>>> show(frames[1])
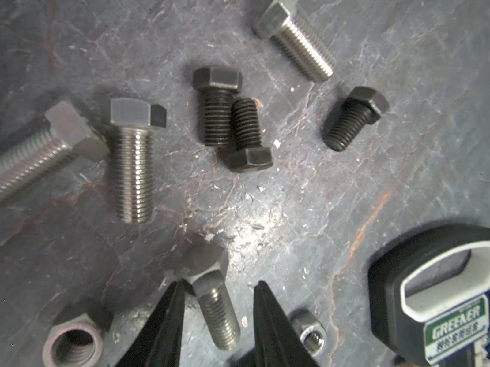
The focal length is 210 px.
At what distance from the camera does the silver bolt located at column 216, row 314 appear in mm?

approx. 100 mm

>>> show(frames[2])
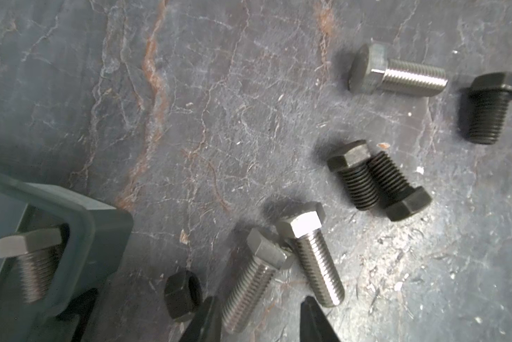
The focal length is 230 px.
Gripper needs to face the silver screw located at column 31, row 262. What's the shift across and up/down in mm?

105 mm to the left, 6 mm up

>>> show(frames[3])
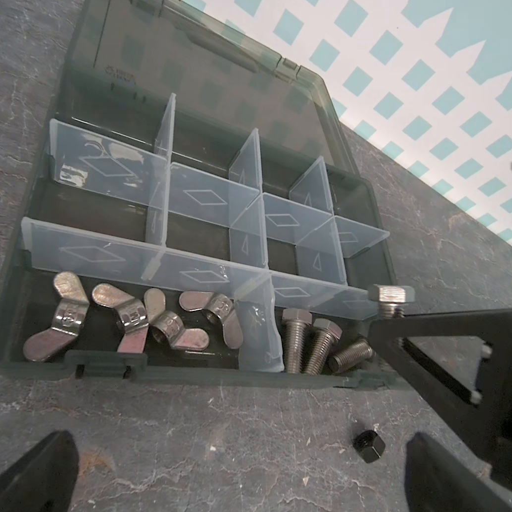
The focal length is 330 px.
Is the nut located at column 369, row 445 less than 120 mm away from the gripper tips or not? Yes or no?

no

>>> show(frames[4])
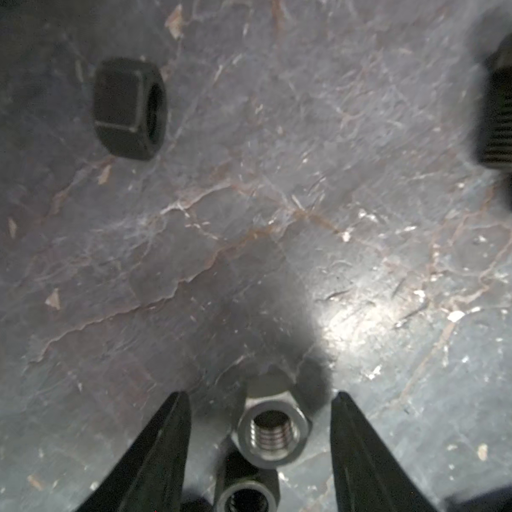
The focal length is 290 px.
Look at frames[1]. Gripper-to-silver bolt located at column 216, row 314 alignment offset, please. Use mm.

1 mm to the right, 13 mm down

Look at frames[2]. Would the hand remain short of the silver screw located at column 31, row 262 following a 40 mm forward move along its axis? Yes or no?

no

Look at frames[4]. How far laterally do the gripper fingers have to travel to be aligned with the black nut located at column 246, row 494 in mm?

2 mm to the left

